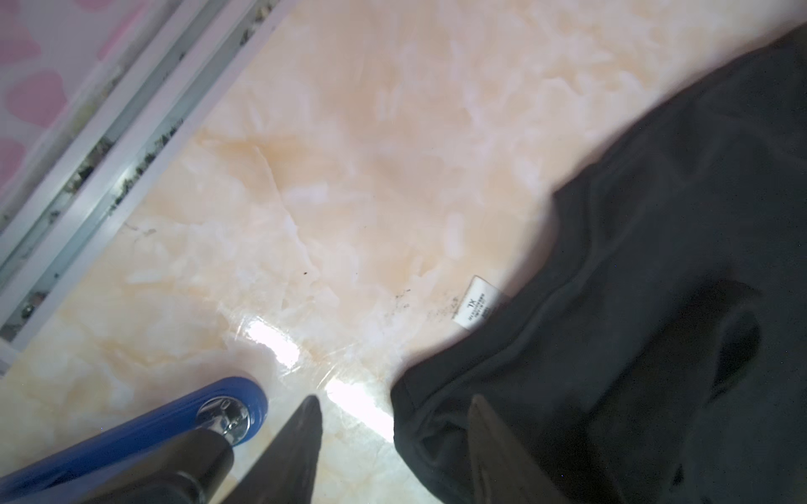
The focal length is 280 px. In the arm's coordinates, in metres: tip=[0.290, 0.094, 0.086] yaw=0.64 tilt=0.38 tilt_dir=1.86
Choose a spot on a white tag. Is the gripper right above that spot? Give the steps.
White tag: at (478, 303)
Spot straight below the gripper: (373, 325)
Gap right in the image ≈ 0.066 m
Gap up in the image ≈ 0.010 m
Image right, in the arm's axes = (cos(yaw), sin(yaw)) = (cos(0.64), sin(0.64)) = (0.802, 0.597)
Image up, in the arm's axes = (-sin(yaw), cos(yaw)) = (-0.597, 0.802)
Move = gap right × image right + gap up × image up = 0.066 × (0.802, 0.597) + 0.010 × (-0.597, 0.802) = (0.047, 0.047) m
Goal = tip + move = (0.290, 0.094) + (0.047, 0.047) = (0.337, 0.141) m
Distance to move = √(0.047² + 0.047²) = 0.066 m
Lined up (within 0.02 m)? 0.066 ≥ 0.02, so no
